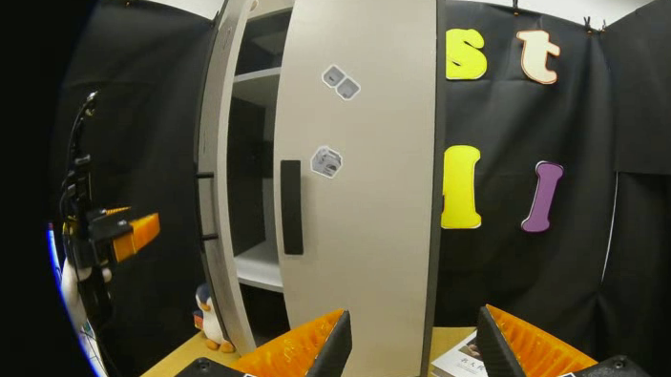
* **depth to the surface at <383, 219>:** 403 mm
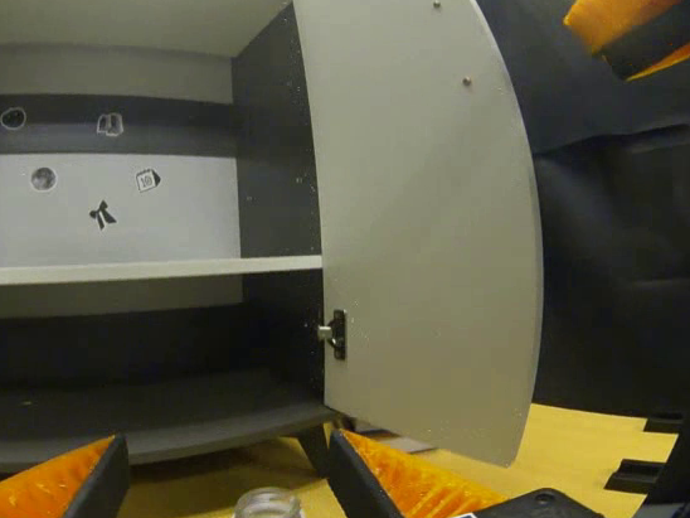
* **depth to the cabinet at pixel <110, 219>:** 553 mm
